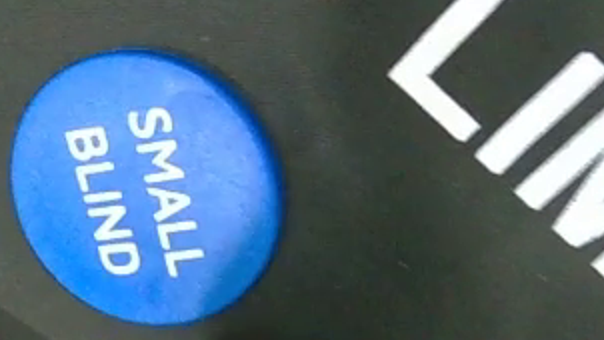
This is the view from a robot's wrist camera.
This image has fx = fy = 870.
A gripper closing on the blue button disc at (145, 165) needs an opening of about 4.8 cm.
